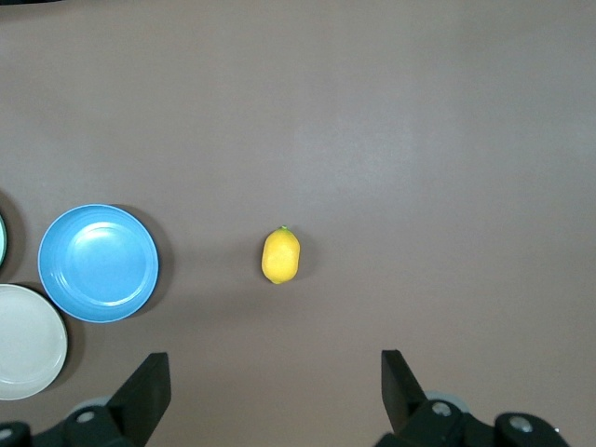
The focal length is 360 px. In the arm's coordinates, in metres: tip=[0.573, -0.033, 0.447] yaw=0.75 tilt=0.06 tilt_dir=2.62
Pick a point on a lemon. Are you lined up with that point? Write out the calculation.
Lemon: pixel (282, 246)
Where the gripper would land: (295, 248)
Offset right in the image ≈ -0.019 m
Offset up in the image ≈ 0.004 m
Image right, in the arm's axes = (cos(yaw), sin(yaw)) = (cos(0.75), sin(0.75)) = (0.732, 0.682)
Image up, in the arm's axes = (-sin(yaw), cos(yaw)) = (-0.682, 0.732)
Move = offset right × image right + offset up × image up = -0.019 × (0.732, 0.682) + 0.004 × (-0.682, 0.732) = (-0.017, -0.010) m
Goal = tip + move = (0.573, -0.033) + (-0.017, -0.010) = (0.556, -0.043) m
Length of the move = √((-0.017)² + (-0.010)²) = 0.01972 m
Lined up (within 0.02 m)? 0.01972 < 0.02, so yes
